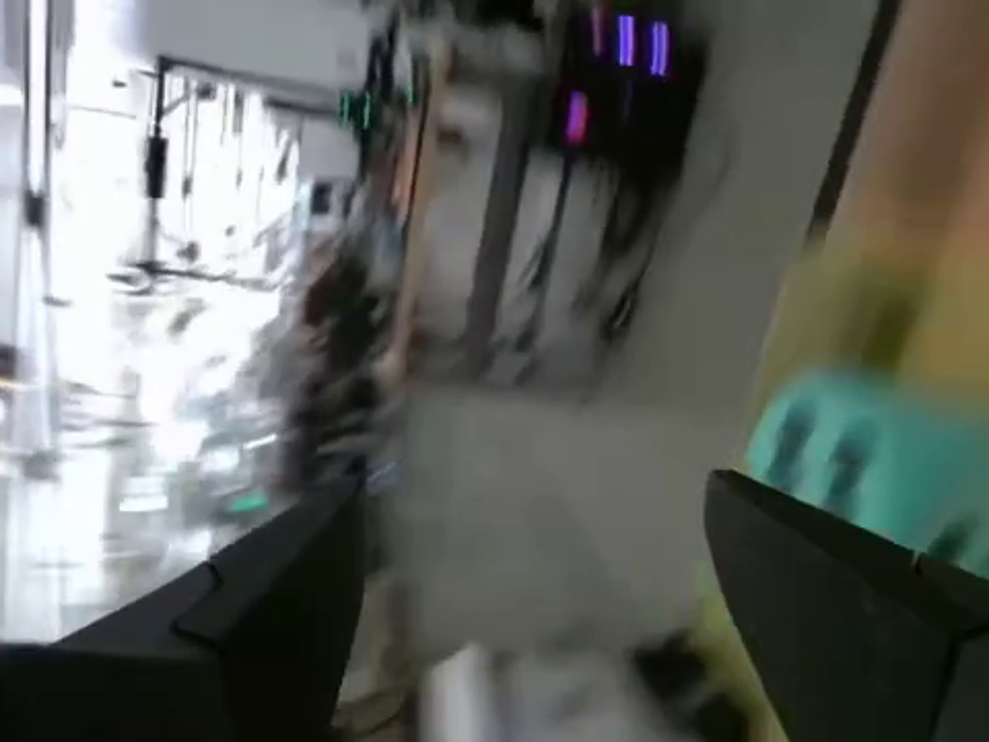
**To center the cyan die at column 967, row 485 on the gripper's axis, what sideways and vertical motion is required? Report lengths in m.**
right: 0.144, down: 0.046

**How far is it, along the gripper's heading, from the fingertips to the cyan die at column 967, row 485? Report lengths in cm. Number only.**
8.6

